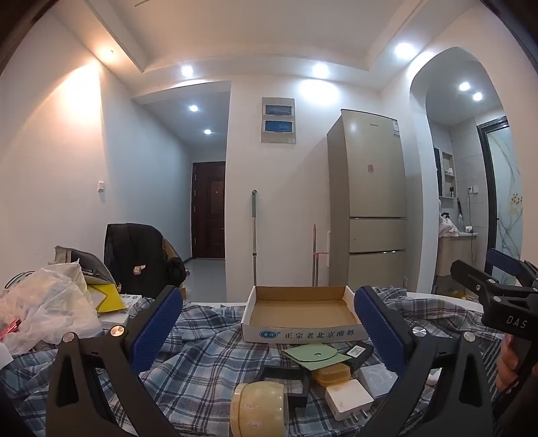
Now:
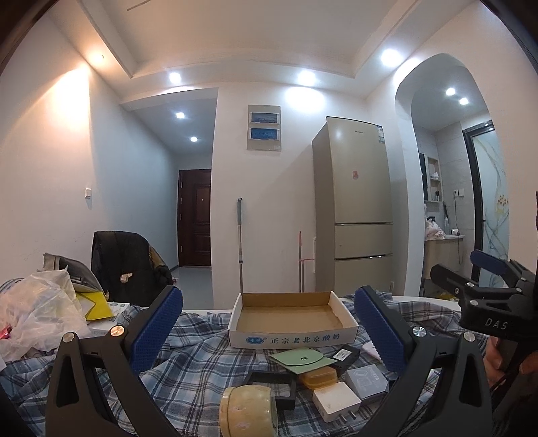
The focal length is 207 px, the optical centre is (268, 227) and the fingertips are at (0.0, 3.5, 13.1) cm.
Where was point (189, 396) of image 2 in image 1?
[200, 391]
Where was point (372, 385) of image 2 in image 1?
[385, 383]
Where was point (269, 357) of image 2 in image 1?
[282, 352]
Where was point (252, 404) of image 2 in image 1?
[265, 402]
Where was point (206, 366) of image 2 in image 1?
[218, 360]
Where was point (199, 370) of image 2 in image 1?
[210, 365]
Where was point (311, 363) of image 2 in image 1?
[325, 360]
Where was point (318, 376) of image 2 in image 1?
[331, 373]
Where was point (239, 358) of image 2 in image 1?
[251, 353]
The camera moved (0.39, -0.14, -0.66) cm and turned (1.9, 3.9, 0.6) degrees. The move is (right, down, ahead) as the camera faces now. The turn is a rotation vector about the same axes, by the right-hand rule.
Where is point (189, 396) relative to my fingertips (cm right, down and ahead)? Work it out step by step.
Same point in image 1: (200, 391)
Lens distortion: too large to triangulate
Estimated depth: about 19.0 cm
Right of the camera: about -10.5 cm
Down from the camera: about 22.5 cm
From the fingertips = (right, down, depth) - fingertips = (-10.5, 22.5, 19.0) - (0.0, 3.5, 13.1) = (-10.5, 19.0, 5.9) cm
Between the fingers? no
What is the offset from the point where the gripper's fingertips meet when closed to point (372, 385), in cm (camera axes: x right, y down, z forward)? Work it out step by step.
Same point in image 1: (385, 383)
Lens distortion: too large to triangulate
Estimated depth: about 18.2 cm
Right of the camera: about 13.4 cm
Down from the camera: about 20.4 cm
From the fingertips = (right, down, depth) - fingertips = (13.4, 20.4, 18.2) - (0.0, 3.5, 13.1) = (13.4, 16.9, 5.1) cm
Between the fingers? no
